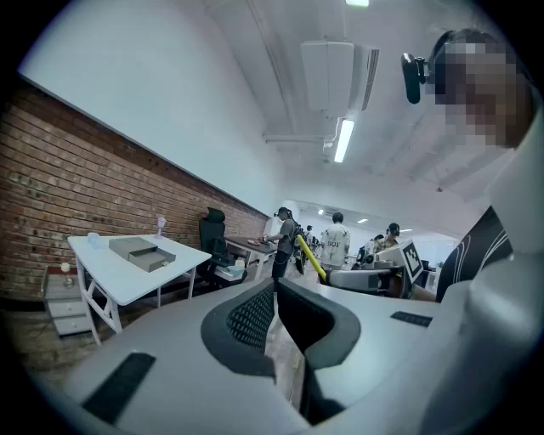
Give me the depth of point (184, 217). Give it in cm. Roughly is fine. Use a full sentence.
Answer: The camera sees point (184, 217) at a depth of 128 cm.
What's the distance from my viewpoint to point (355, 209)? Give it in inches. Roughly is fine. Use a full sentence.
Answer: The z-distance from the camera to point (355, 209) is 126 in.
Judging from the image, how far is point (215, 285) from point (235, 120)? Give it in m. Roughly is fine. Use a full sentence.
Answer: The 3D distance between point (215, 285) and point (235, 120) comes to 2.18 m.
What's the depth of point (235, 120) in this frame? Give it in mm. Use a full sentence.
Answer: From the viewpoint of this photo, point (235, 120) is 1478 mm away.
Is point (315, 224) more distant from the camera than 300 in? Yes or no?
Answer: No.
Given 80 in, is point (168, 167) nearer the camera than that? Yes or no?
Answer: Yes.
